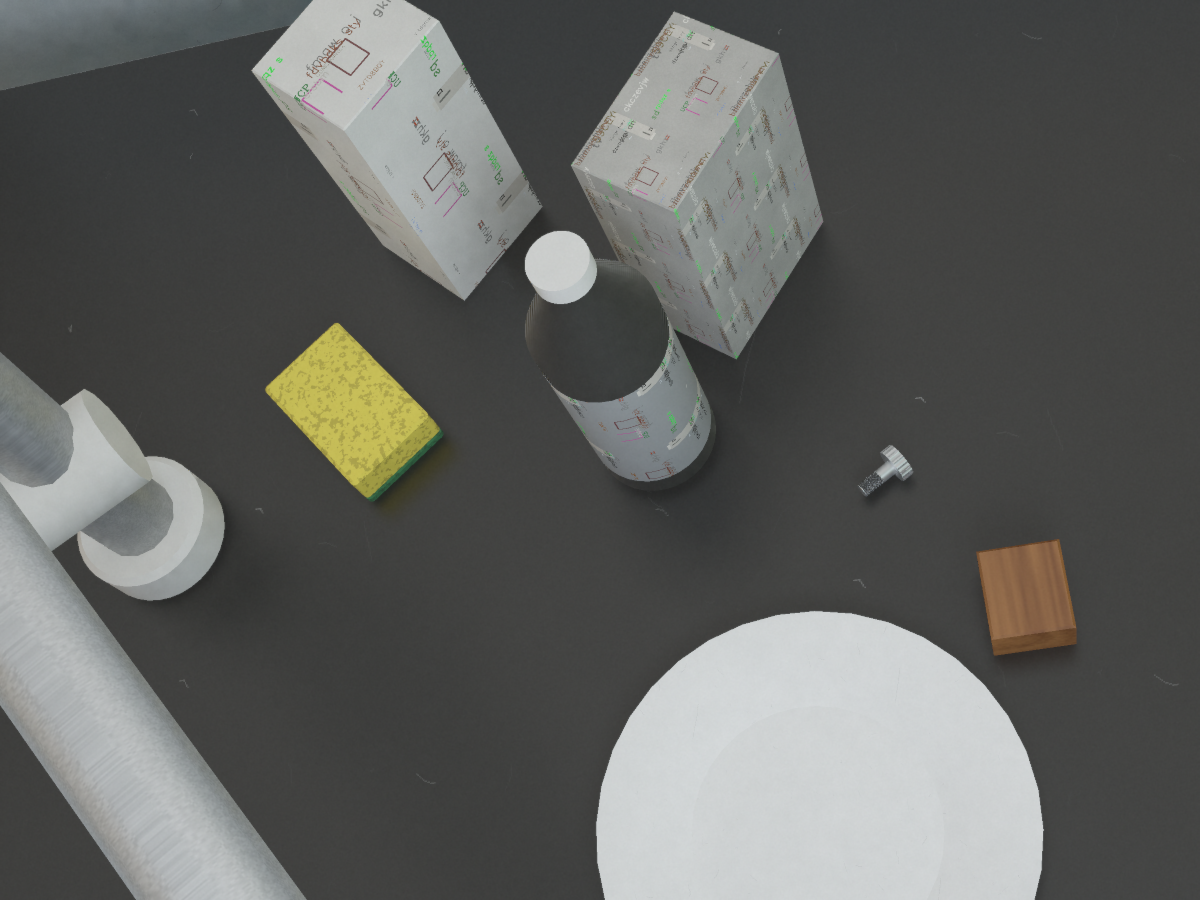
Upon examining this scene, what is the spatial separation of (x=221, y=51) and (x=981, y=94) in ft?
1.61

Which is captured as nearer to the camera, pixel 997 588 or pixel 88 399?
pixel 997 588

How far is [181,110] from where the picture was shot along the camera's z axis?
1133 mm

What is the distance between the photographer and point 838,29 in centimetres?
103.4

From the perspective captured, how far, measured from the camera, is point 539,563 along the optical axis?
37.61 inches

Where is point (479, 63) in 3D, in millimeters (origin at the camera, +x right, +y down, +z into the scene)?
(-75, -240, 1089)

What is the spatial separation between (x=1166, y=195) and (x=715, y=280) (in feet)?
0.84

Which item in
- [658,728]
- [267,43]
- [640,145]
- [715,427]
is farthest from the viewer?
[267,43]

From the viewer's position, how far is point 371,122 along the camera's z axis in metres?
0.87

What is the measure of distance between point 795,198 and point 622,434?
16.8 cm

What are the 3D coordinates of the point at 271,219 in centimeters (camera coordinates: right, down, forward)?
(-20.3, -14.2, 108.4)

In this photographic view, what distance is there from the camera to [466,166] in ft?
3.13

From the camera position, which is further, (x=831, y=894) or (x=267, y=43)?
(x=267, y=43)

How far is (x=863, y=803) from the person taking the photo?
2.828 feet

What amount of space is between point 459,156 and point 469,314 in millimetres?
112

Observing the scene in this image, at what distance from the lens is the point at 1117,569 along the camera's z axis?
87.8cm

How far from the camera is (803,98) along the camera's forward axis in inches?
40.25
